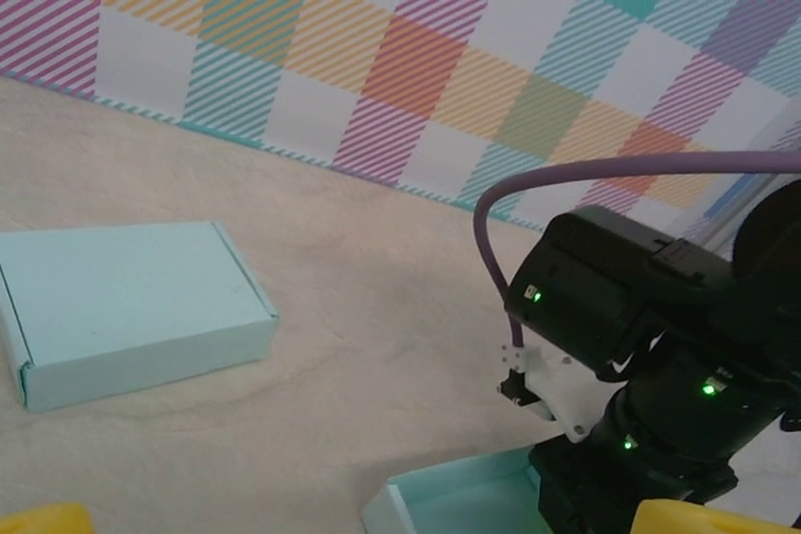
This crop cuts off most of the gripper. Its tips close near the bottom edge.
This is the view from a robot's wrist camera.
Moving forward 30 cm along where it's aimed, does the hand stay short of the box @ 106,312? True or false? false
Sideways distance, fingertips to the box @ 106,312? Answer in cm. Positive means right. -14.5
